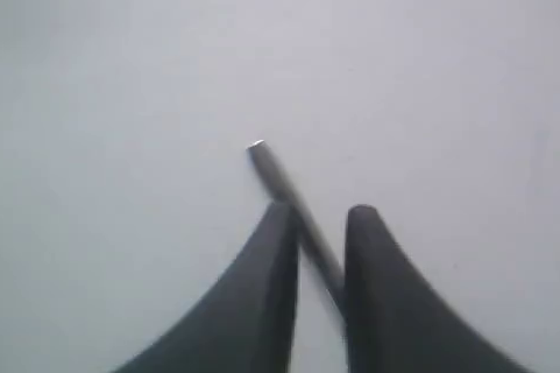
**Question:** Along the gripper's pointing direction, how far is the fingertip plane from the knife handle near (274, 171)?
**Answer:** About 0.148 m along the axis.

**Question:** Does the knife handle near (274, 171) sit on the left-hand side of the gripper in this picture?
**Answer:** Yep.

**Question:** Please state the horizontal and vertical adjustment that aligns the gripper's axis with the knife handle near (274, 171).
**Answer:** You'd move 0.026 m to the left and 0.044 m down.

